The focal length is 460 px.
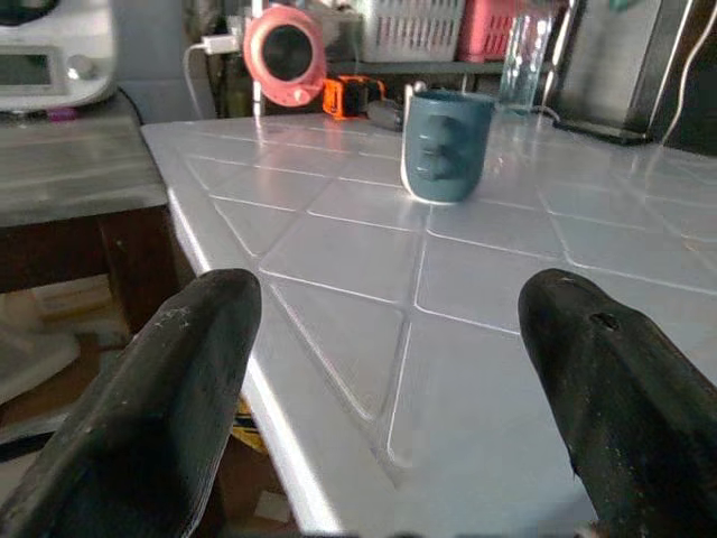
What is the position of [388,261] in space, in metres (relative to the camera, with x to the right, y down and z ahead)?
(0.022, -0.004, 0.320)

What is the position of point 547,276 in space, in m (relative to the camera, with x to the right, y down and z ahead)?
(0.040, 0.002, 0.095)

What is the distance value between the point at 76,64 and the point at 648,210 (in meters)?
0.785

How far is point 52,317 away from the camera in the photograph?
35.61 inches

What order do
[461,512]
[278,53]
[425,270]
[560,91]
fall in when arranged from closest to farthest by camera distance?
[461,512], [425,270], [278,53], [560,91]

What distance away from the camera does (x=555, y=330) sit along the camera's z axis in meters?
0.085

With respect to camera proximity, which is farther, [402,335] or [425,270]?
[425,270]

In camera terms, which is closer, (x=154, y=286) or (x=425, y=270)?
(x=425, y=270)

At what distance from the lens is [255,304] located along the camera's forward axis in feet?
0.331

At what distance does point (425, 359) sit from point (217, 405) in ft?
0.534

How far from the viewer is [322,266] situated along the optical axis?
31.1 centimetres

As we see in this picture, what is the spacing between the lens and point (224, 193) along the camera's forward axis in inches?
17.07

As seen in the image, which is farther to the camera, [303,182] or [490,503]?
[303,182]

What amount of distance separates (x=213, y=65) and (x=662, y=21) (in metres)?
0.846

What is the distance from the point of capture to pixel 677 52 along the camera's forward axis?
0.843 m

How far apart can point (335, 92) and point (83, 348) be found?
0.672 m

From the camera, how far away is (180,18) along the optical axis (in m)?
0.924

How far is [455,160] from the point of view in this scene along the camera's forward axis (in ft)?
1.249

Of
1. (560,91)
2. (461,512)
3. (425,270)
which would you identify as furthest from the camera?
(560,91)

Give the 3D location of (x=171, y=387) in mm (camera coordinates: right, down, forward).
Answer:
(-25, 16, 61)

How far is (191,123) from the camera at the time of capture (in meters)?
0.702

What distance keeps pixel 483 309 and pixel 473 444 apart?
0.104m

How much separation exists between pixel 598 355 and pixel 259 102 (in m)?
0.767
